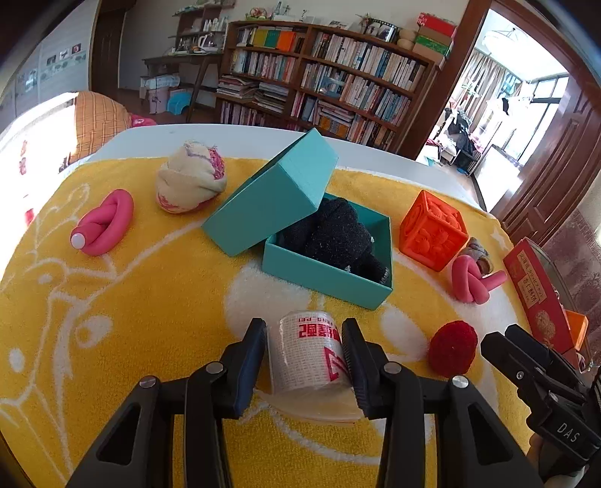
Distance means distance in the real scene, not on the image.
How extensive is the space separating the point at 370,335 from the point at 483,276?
0.16m

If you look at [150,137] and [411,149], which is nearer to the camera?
[150,137]

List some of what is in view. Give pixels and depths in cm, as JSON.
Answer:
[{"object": "yellow towel", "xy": [150, 300], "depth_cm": 12.1}, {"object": "box lid", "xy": [271, 195], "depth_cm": 11.6}, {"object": "white wrapped roll", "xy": [310, 351], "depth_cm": 9.3}, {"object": "teal box", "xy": [331, 278], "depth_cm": 14.5}]

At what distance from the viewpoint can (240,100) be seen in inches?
58.22

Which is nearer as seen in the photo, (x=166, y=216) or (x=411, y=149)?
(x=166, y=216)

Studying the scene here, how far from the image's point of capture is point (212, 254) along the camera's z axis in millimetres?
157

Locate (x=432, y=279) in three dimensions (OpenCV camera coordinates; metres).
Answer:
(0.125, 0.015, 0.200)

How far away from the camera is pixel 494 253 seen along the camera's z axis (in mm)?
286

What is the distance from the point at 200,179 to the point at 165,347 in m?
0.12

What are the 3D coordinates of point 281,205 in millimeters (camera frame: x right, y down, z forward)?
(-12, -31, 120)

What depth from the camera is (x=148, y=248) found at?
0.14 meters

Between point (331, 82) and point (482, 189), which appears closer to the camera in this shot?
point (331, 82)

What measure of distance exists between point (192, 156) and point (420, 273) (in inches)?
8.96

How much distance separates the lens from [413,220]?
0.674 ft

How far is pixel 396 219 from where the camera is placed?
0.821 ft

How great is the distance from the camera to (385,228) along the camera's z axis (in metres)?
0.19

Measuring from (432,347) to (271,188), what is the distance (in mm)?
146

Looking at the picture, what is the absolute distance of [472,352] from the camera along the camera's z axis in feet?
0.39
